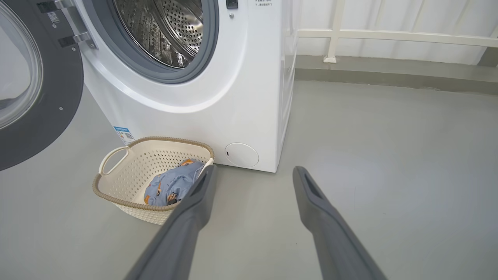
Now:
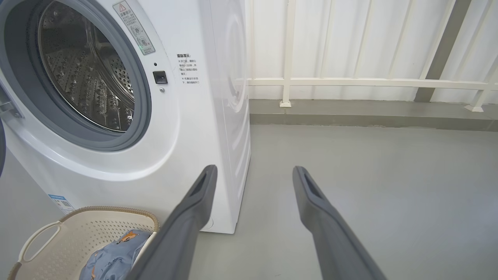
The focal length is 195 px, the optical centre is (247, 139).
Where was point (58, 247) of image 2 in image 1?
[127, 167]
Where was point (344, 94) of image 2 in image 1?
[397, 52]
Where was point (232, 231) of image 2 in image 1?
[274, 170]
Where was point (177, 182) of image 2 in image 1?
[233, 117]
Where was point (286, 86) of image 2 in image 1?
[334, 38]
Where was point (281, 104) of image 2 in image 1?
[325, 59]
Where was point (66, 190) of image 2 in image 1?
[130, 122]
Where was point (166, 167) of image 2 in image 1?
[224, 100]
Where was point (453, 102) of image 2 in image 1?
out of view
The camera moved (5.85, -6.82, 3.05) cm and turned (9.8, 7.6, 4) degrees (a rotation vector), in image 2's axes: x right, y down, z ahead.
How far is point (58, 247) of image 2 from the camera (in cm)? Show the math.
Match in image 1: (127, 167)
Lens distortion: too large to triangulate
Depth ~ 45.2 cm
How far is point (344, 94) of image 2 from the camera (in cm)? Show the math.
Match in image 1: (397, 52)
Lens distortion: small
Without the rotation = (397, 52) rotated by (-9.8, -7.6, -4) degrees = (348, 87)
Disparity in y = 87 - 94 = -7 px, too small to triangulate
Depth ~ 121.5 cm
